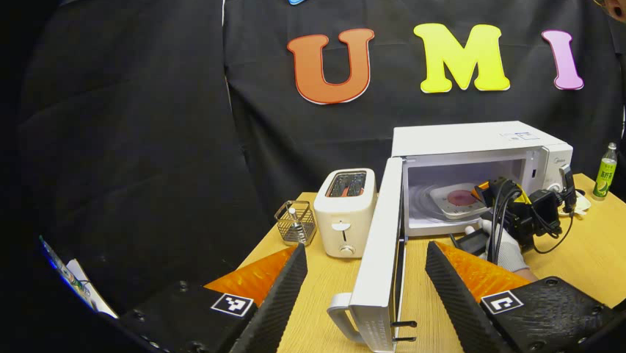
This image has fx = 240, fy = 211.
> Please tell me the depth of the white microwave at (476, 140) as seen from the camera. Measure in cm.
approximately 39.3 cm
> Estimate how far the spot at (385, 81) lies from the spot at (197, 187) in the physical scene. Measure in cm.
approximately 75.3 cm
> i need the depth for the spot at (428, 157)
Measure in cm.
approximately 37.8 cm
